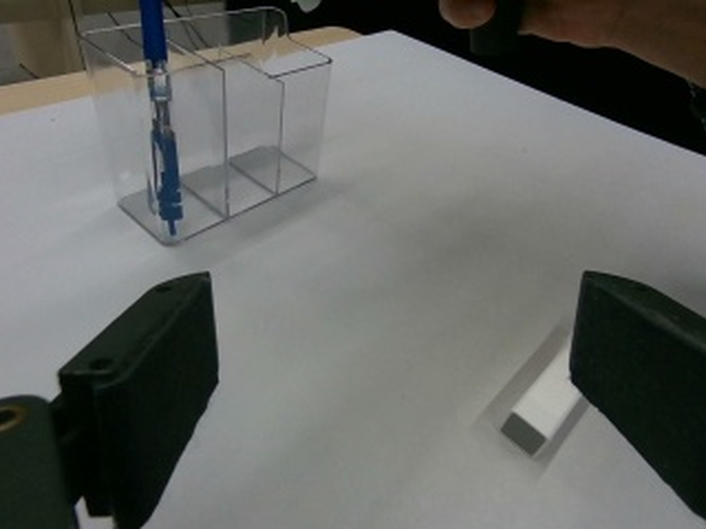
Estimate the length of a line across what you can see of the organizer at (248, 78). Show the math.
True span ≈ 13.1 cm
Edge pixels: (105, 143), (325, 94)
Apparent span = √((325 − 105)² + (143 − 94)²) = 225 px
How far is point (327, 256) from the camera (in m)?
0.290
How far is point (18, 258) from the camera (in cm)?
25.1
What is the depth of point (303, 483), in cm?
18.8
